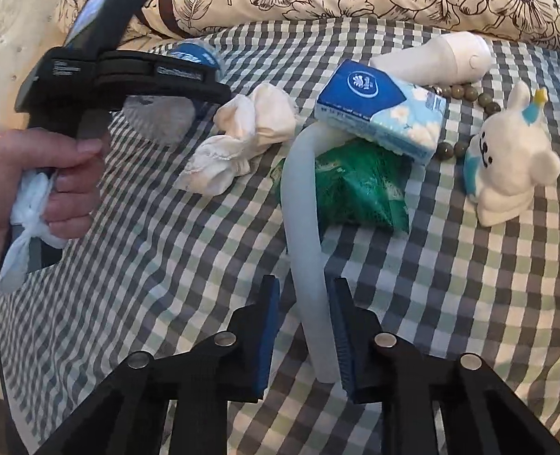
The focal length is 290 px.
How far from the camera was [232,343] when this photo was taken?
76 millimetres

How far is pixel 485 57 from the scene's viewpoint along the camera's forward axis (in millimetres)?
144

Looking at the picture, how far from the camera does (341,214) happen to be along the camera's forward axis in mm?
151

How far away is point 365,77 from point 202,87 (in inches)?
4.09

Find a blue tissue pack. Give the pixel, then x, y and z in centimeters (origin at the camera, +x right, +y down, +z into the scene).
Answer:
(379, 108), at (5.3, -6.4, 14.0)

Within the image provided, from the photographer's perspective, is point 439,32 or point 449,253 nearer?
point 449,253

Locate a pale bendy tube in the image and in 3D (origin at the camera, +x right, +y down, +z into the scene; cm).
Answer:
(304, 234), at (1.1, 0.3, 12.8)

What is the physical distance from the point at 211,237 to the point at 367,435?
0.146 meters

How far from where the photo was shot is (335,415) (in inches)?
4.53

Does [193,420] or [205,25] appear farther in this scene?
[205,25]

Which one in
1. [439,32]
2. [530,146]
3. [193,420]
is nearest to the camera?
[193,420]

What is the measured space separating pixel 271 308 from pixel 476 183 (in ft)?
0.389

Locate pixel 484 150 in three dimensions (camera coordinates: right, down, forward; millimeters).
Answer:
(98, -36, 109)

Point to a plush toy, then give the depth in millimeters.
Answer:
[509, 169], 96 millimeters

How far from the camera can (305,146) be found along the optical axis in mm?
151

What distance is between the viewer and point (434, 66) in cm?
16.3

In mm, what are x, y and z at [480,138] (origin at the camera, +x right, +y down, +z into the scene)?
(100, -44, 113)

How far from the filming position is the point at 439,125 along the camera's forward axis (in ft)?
0.443

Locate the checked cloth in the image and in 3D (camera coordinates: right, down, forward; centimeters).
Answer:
(467,294), at (9.4, 3.6, 12.0)

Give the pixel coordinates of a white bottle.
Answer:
(439,60)

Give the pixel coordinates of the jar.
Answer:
(191, 55)

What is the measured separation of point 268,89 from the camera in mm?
177

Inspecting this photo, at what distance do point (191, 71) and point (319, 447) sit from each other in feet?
0.747
